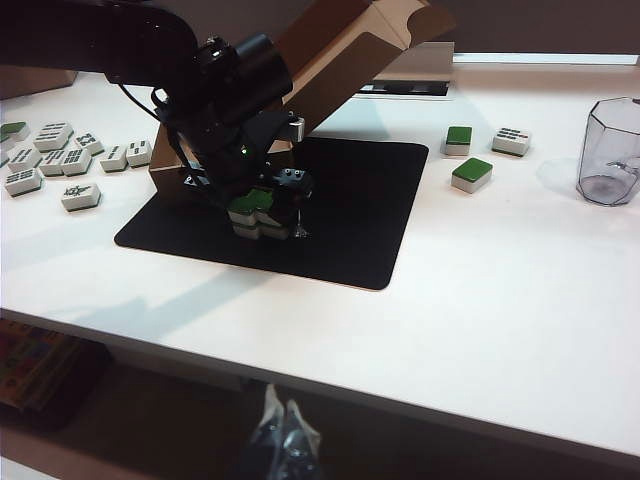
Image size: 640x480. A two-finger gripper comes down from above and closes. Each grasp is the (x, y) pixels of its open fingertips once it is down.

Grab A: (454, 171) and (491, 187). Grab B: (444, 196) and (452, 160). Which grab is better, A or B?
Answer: A

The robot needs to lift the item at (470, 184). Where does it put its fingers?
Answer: [[452, 188], [495, 174]]

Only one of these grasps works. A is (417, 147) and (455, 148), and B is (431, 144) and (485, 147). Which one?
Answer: B

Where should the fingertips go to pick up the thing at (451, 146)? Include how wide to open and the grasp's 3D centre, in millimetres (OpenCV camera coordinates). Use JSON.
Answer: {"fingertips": [[439, 142], [477, 144]], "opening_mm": 54, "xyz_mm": [192, -137, 661]}

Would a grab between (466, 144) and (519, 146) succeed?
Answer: No

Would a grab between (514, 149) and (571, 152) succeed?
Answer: No

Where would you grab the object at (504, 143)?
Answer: [[483, 144], [537, 146]]

